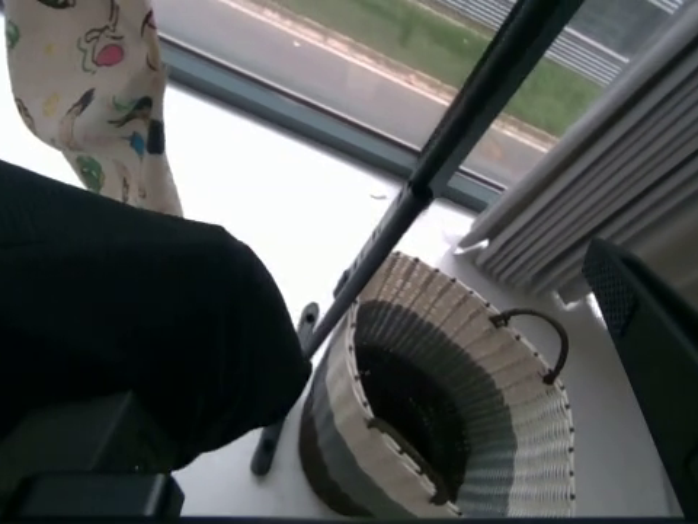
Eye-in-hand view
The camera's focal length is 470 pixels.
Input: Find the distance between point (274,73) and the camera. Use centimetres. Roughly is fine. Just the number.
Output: 143
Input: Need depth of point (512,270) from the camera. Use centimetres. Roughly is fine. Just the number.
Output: 138
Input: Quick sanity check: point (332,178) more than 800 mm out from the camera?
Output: Yes
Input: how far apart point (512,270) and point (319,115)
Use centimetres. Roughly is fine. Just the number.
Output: 75
